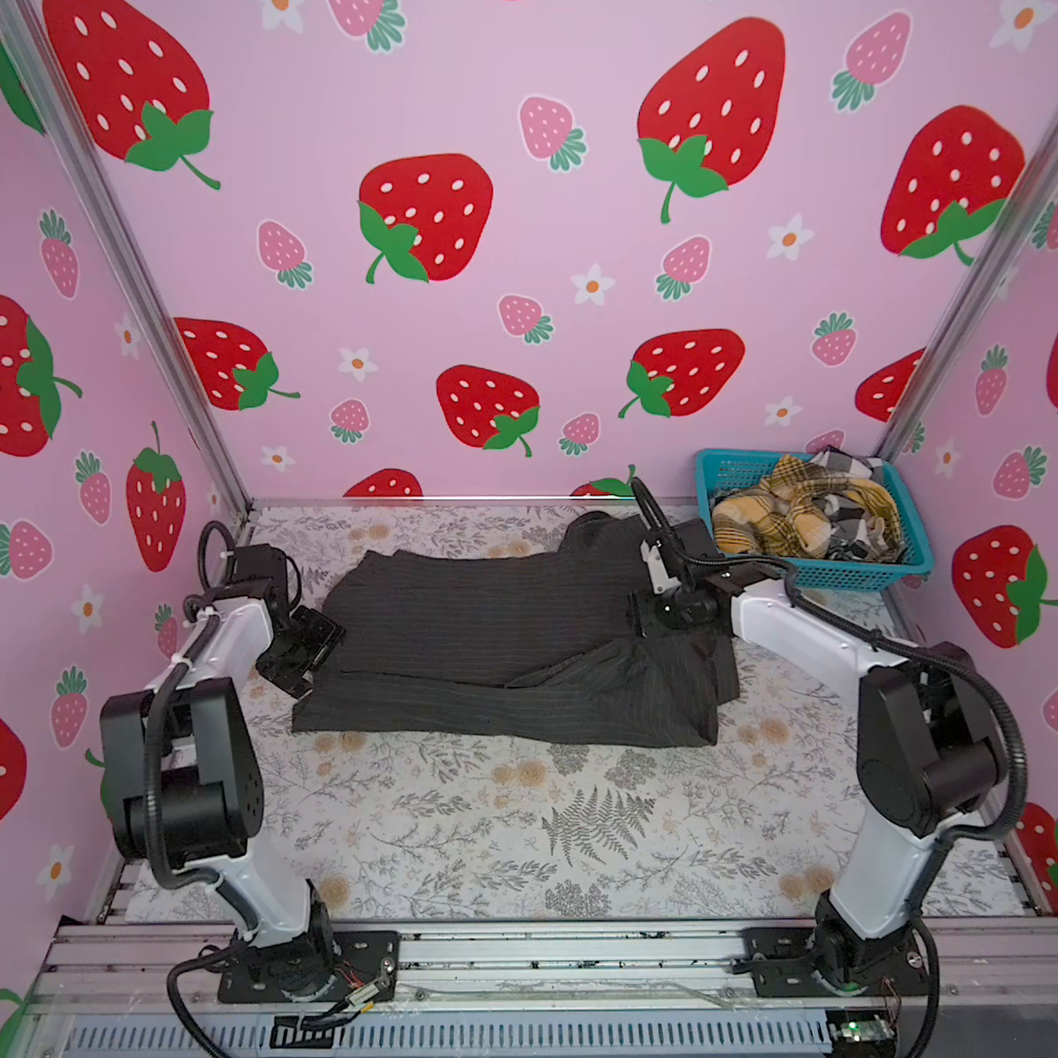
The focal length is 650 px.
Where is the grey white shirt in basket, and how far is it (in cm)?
(854, 536), 100.5 cm
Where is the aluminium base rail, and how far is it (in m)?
(79, 975), 0.761 m
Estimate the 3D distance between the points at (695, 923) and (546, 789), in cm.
23.9
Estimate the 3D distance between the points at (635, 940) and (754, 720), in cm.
35.0
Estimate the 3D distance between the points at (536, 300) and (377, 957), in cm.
89.9
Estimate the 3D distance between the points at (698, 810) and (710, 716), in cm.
13.3
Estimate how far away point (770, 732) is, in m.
0.944
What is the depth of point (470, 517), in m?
1.214
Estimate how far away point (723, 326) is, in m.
1.026
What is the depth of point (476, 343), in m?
1.023
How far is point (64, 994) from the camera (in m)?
0.741
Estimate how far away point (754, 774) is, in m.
0.903
